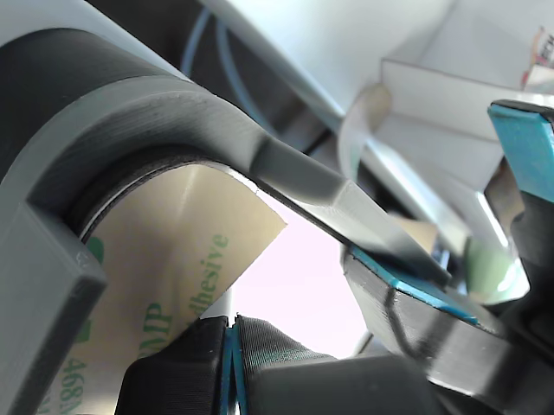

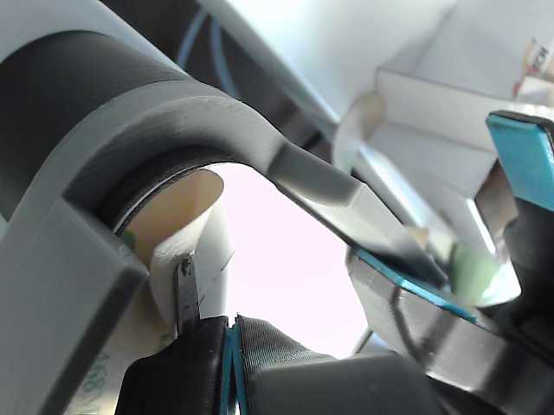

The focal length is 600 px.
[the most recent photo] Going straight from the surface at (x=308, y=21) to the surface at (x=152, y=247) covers 18.5 cm.
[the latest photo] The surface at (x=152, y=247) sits 10.5 cm from the camera.
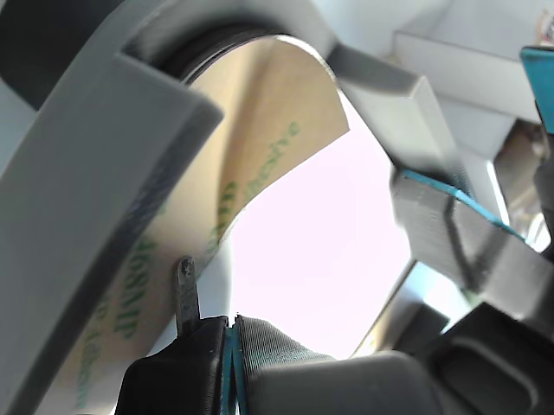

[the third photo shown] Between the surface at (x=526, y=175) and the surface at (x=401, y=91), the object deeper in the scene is the surface at (x=526, y=175).
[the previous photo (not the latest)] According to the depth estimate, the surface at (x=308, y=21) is 25.9 cm from the camera.
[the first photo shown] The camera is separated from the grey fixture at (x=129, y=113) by 9.5 cm.
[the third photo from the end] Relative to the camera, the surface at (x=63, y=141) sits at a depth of 9.0 cm.
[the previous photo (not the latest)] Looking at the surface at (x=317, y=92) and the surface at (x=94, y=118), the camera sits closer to the surface at (x=94, y=118).
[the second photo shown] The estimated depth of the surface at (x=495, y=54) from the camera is 32.4 cm.
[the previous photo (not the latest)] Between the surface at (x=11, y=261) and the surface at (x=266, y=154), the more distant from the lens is the surface at (x=266, y=154).
